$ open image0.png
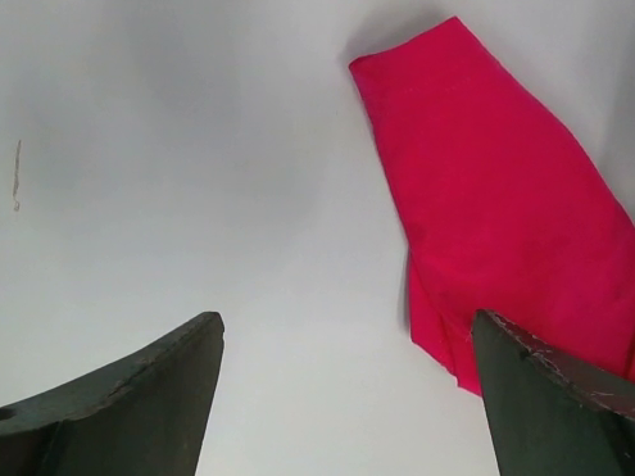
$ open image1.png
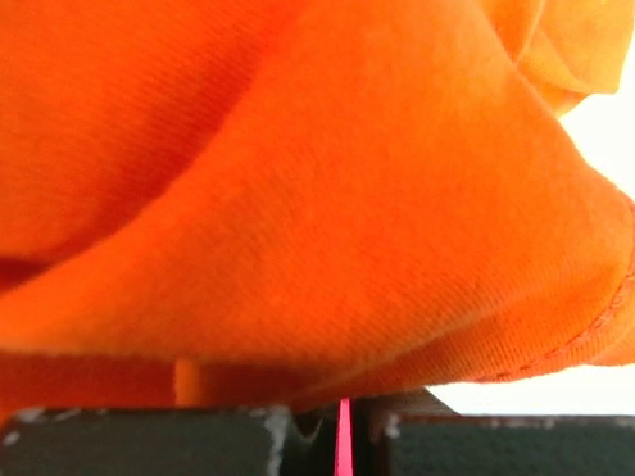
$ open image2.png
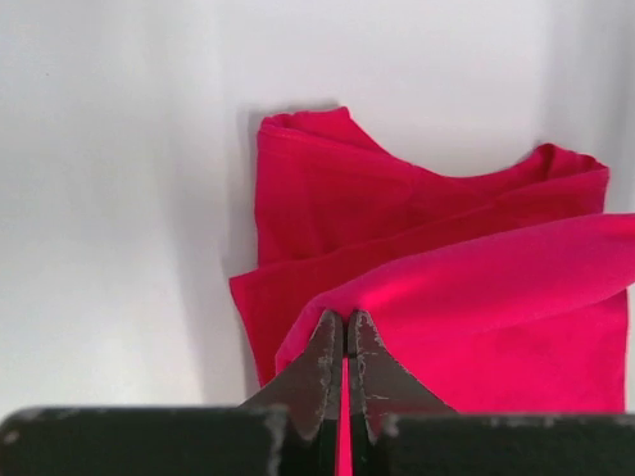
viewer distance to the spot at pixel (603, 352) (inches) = 11.8
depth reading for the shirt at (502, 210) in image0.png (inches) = 9.0
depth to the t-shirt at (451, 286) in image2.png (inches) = 7.0
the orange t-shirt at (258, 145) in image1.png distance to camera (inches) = 1.7
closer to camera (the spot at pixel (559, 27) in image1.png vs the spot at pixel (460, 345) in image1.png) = spot at pixel (460, 345) in image1.png
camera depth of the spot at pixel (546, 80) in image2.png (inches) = 11.5
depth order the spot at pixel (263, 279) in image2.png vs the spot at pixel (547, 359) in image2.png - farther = spot at pixel (547, 359) in image2.png
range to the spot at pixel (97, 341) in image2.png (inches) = 7.7
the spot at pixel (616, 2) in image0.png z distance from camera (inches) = 8.9
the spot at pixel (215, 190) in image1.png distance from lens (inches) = 1.7
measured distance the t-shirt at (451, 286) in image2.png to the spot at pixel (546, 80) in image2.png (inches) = 7.2
